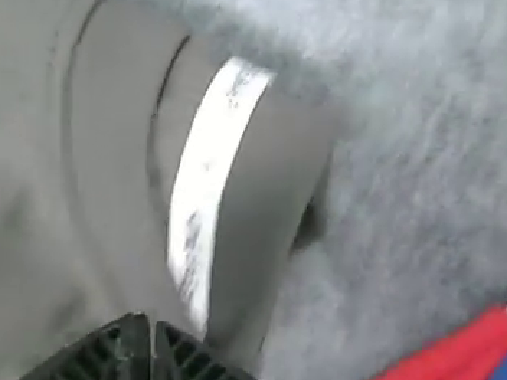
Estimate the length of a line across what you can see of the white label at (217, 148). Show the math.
Real size ≈ 5.9 cm
Edges: (181, 291), (241, 59)
Apparent size = √((241 − 181)² + (291 − 59)²) = 240 px
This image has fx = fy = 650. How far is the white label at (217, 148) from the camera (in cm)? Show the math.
Depth = focal length × real size ÷ apparent size = 650 × 5.9 ÷ 240 = 16.0 cm
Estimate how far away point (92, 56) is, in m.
0.154
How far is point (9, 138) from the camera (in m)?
0.156
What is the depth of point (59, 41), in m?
0.152
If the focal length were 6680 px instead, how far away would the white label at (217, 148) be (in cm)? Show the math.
Depth = focal length × real size ÷ apparent size = 6680 × 5.9 ÷ 240 = 164.2 cm
